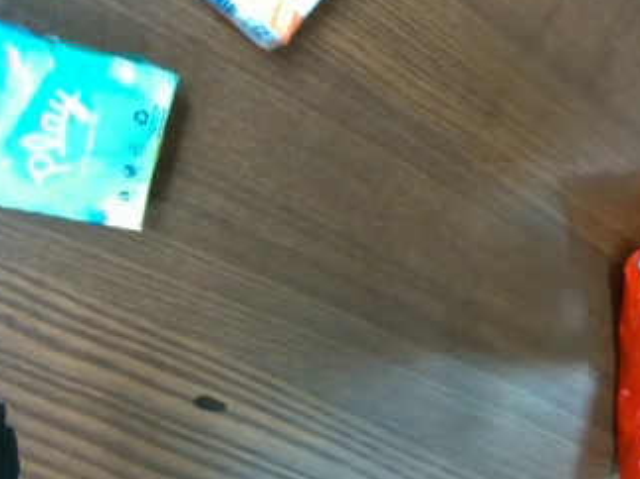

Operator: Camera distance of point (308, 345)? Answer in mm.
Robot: 265 millimetres
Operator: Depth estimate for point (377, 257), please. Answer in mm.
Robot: 266 millimetres
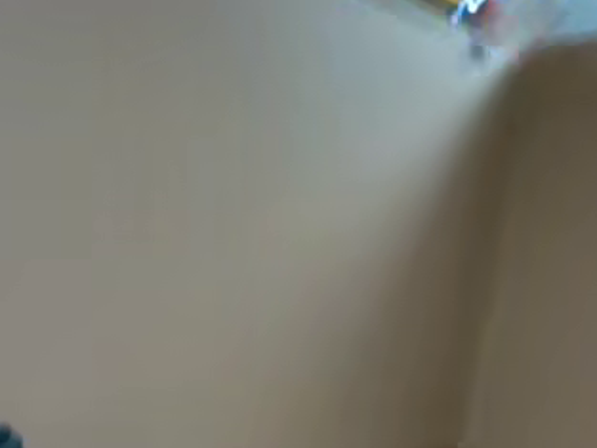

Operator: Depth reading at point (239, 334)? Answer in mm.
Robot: 815 millimetres
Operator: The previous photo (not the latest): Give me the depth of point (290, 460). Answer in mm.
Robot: 276 millimetres
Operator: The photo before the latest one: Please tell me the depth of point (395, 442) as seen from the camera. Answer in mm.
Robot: 292 millimetres
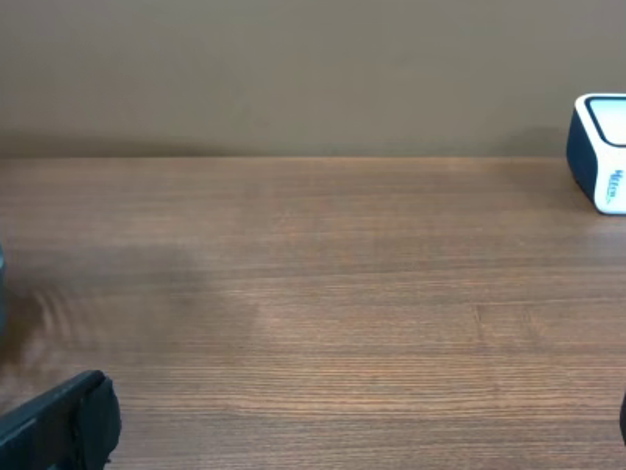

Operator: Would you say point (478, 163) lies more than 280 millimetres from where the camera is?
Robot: yes
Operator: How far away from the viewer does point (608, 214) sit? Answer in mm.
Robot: 468 millimetres
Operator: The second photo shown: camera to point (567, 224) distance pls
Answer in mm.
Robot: 957 millimetres
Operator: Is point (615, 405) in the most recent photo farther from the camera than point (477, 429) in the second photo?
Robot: no
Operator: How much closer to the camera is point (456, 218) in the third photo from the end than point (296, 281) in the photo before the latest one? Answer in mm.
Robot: 586 millimetres
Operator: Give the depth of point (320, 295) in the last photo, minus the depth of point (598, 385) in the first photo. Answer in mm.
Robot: 73 millimetres
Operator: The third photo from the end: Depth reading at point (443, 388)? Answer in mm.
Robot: 293 millimetres
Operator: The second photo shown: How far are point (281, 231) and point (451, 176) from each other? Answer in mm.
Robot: 347 millimetres
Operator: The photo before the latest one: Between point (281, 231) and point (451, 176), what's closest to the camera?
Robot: point (281, 231)
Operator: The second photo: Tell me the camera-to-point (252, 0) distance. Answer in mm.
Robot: 757 millimetres
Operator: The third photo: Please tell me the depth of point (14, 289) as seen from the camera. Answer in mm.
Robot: 431 millimetres
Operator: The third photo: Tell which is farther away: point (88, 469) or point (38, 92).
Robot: point (38, 92)
